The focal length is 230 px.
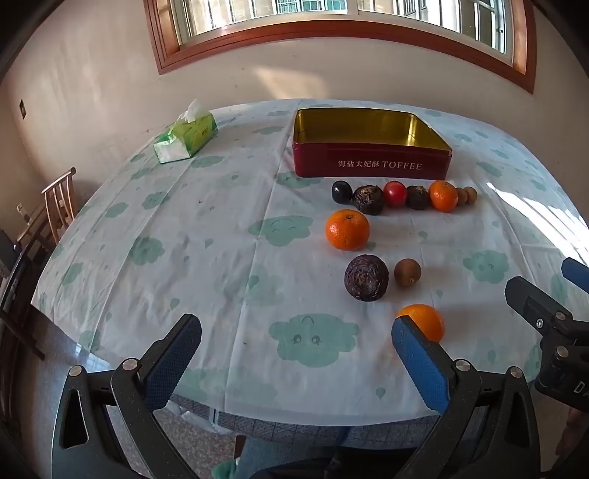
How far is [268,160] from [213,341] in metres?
0.285

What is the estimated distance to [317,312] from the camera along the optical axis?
180mm

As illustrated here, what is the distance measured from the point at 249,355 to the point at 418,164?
31.0cm

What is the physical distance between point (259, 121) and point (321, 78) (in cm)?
34.6

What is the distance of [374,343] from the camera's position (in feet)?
0.515

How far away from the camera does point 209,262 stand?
0.225 meters

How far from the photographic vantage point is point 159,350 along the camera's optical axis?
7.2cm

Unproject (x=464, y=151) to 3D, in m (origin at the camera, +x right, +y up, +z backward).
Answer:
(0.349, 0.202, -0.340)

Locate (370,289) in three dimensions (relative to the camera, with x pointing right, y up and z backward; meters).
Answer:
(0.059, -0.032, -0.169)

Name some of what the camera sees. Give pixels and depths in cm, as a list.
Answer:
- open red toffee tin (372, 162): 27.5 cm
- wrinkled dark fruit (366, 278): 17.2 cm
- table (221, 240): 24.3 cm
- small brown fruit (407, 273): 17.1 cm
- green tissue pack (186, 138): 37.4 cm

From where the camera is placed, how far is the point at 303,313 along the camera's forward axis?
18.1cm

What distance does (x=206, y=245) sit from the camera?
24.0 centimetres

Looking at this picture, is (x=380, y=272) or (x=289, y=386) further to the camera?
(x=380, y=272)

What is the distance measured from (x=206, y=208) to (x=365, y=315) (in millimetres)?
234

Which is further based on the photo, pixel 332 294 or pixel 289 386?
pixel 332 294

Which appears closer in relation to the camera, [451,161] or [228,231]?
[228,231]

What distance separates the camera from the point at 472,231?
0.214 meters

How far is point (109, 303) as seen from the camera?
19.9cm
